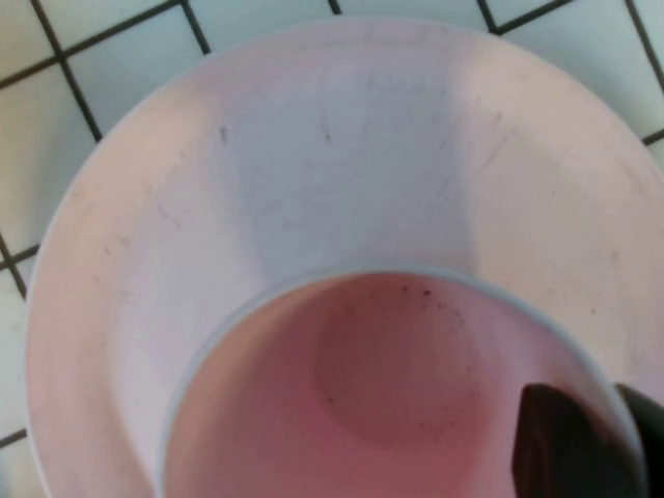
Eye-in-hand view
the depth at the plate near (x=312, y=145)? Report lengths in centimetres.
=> 21.7 centimetres
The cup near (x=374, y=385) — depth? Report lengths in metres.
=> 0.208 metres
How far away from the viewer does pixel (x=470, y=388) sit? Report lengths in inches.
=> 8.1 inches
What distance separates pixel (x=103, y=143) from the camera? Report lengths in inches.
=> 8.2 inches
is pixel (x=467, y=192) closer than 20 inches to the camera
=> yes
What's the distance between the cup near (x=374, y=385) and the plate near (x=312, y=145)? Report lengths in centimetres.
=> 8.4 centimetres
